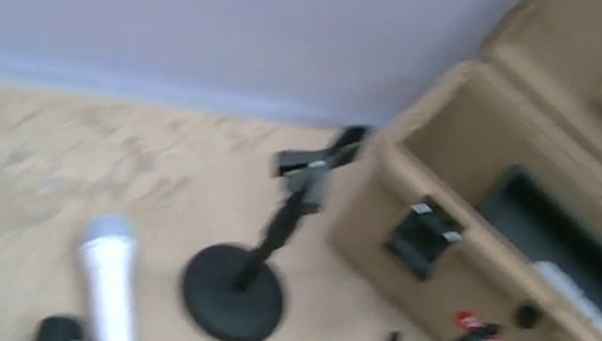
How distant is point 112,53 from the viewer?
0.752 m

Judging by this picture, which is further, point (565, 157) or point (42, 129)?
point (565, 157)

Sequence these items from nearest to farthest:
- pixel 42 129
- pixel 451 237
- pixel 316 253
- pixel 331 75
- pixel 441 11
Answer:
pixel 451 237, pixel 42 129, pixel 316 253, pixel 441 11, pixel 331 75

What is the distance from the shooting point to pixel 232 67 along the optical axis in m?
0.804

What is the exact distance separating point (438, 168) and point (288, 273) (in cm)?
26.8

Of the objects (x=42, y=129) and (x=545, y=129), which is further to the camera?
(x=545, y=129)

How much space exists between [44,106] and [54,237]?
0.531 ft

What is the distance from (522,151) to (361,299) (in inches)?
10.25

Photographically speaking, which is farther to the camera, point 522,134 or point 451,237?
point 522,134

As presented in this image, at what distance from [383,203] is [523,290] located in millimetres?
160

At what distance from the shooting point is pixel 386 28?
31.56 inches

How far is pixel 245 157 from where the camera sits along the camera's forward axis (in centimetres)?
78.7

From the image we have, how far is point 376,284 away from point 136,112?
331mm

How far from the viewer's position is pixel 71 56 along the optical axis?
2.437 feet

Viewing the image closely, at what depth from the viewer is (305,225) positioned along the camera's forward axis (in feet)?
2.476

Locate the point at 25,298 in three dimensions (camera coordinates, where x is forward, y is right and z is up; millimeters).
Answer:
(572, -238, -111)

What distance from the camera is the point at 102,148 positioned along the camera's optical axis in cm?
71.0

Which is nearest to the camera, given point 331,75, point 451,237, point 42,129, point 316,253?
point 451,237

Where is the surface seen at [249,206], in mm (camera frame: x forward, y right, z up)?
(742, -56, -42)

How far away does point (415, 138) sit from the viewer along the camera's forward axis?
2.458ft

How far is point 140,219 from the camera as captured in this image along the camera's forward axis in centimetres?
67.2

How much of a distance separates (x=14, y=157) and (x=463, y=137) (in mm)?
504

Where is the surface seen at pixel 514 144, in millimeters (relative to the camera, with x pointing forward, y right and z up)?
(784, 252, 29)
